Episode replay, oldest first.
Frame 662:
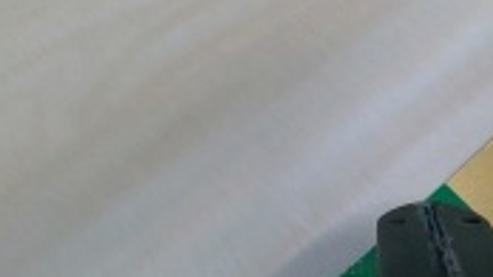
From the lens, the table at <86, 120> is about 13cm away.
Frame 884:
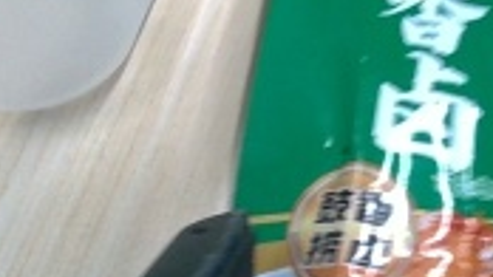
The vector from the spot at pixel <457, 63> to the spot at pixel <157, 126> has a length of 7cm.
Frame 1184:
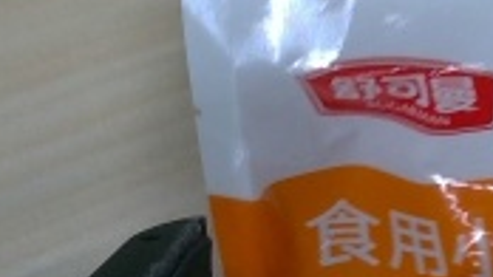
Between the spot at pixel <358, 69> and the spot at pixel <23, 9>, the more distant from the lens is the spot at pixel <23, 9>.
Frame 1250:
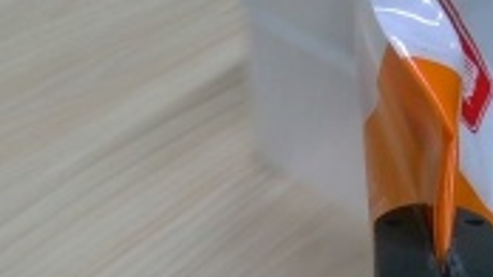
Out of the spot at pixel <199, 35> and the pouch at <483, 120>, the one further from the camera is the spot at pixel <199, 35>.
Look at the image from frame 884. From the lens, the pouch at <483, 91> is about 13cm away.
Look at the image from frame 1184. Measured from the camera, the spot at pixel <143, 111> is 15cm away.
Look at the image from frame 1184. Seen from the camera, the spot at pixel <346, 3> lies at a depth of 15cm.
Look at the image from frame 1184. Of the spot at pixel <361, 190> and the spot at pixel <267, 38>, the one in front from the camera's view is the spot at pixel <361, 190>.
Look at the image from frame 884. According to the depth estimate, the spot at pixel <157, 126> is 14cm from the camera.
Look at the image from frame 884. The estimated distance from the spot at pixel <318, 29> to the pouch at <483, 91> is 4cm.
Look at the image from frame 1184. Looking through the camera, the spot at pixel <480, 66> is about 13cm away.
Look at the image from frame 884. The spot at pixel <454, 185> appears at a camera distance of 12cm.
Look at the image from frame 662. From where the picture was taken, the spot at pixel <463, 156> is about 12cm away.
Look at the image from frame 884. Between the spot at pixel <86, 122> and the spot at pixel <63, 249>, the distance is 3cm.
